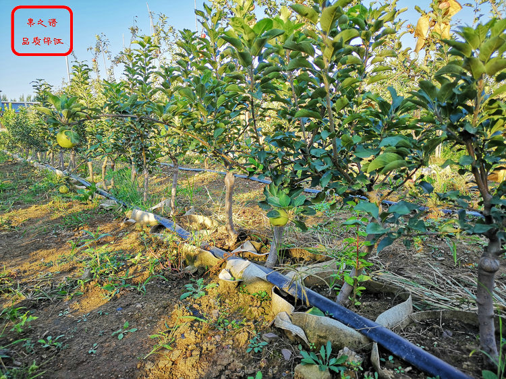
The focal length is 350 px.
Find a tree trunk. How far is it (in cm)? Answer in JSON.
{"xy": [486, 295], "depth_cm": 90.2}
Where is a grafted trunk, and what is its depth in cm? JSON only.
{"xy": [229, 208], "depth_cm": 175.8}
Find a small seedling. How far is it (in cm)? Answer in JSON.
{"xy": [324, 359], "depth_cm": 100.5}
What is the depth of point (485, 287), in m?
0.885
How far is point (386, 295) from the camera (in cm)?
128.0
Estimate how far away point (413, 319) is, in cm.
112.5
